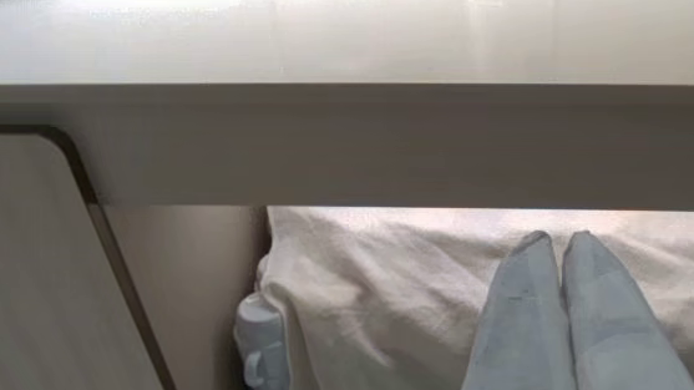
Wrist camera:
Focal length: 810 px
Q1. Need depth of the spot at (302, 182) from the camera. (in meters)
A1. 0.641 meters

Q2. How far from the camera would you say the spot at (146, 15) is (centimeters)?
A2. 74.4 centimeters

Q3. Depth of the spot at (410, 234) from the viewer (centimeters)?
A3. 91.7 centimeters

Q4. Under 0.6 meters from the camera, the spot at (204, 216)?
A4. Nope

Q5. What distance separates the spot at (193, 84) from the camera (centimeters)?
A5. 61.4 centimeters

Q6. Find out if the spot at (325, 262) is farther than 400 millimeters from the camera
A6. Yep

